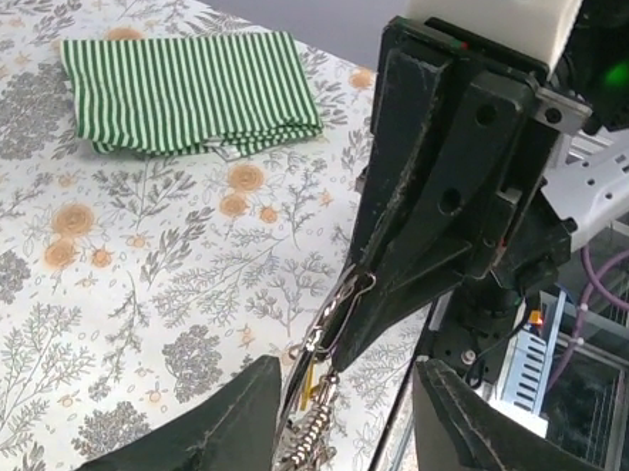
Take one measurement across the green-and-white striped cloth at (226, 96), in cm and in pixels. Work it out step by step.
True size ≈ 25.9 cm
Edge pixels: (76, 102), (311, 93)
Apparent size = √((311 - 76)² + (102 - 93)²) = 235 px
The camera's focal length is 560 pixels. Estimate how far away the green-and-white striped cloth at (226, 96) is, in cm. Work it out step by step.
Distance from the camera = focal length · true size / apparent size = 560 · 25.9 / 235 = 61.7 cm
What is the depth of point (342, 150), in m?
0.661
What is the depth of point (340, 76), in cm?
72.2
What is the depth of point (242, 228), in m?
0.585
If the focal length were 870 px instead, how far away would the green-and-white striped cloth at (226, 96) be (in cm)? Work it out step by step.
Distance from the camera = focal length · true size / apparent size = 870 · 25.9 / 235 = 95.9 cm
